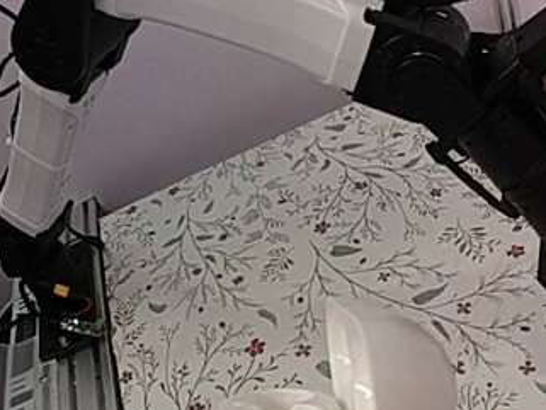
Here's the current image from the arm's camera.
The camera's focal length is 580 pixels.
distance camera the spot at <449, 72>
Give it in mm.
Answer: Roughly 309 millimeters.
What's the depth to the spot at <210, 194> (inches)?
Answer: The camera is 29.2 inches from the spot at <210, 194>.
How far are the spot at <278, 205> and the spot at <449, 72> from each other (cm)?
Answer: Just about 38.2 centimeters.
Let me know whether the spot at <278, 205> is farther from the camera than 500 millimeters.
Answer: yes
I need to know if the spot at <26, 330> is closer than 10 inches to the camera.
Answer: no
